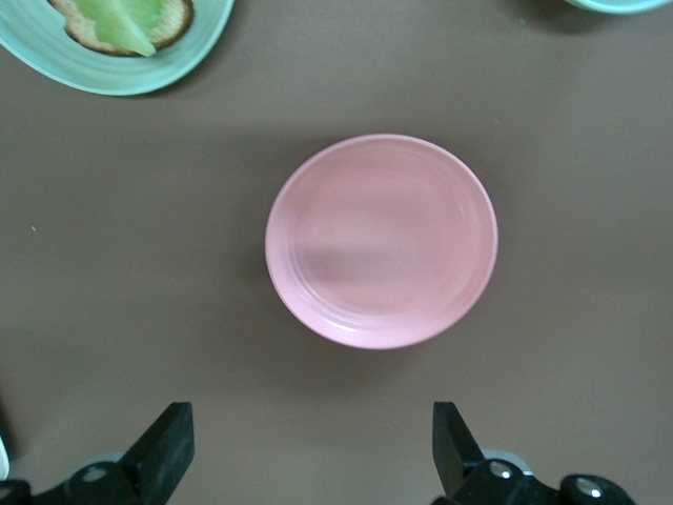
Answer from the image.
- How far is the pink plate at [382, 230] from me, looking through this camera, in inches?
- Close to 14 inches.
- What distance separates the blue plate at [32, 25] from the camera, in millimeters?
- It's roughly 291 millimeters from the lens.
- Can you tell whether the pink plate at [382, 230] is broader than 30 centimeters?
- No
